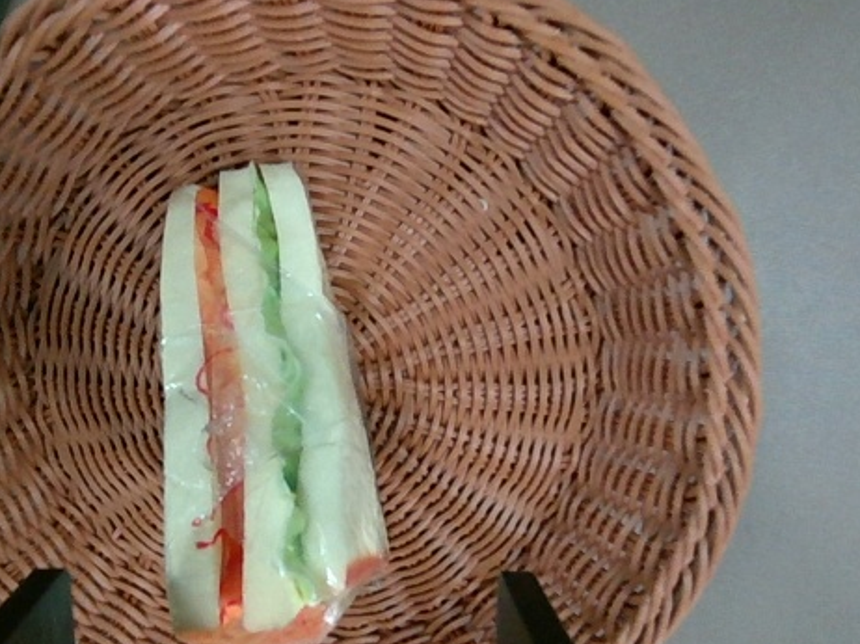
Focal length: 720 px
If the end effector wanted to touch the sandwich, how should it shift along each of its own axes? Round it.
Move the gripper 1 centimetre to the left, 3 centimetres up and 3 centimetres forward.
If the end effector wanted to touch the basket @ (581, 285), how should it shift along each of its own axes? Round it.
Move the gripper 10 centimetres to the right, 6 centimetres up and 10 centimetres forward.
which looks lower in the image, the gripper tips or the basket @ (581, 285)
In the image, the gripper tips appear lower than the basket @ (581, 285).
